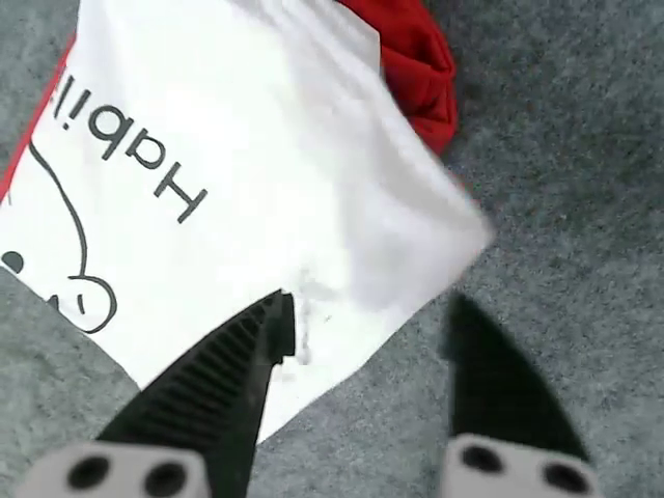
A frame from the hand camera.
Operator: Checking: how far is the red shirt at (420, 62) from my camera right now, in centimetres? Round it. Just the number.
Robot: 16
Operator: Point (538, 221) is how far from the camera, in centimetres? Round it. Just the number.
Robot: 21
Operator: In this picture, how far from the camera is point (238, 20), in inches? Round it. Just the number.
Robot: 6
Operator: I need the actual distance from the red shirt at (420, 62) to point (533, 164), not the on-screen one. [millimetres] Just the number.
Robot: 71
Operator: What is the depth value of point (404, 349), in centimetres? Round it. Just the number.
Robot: 23
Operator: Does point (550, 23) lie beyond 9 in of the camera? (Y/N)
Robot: N
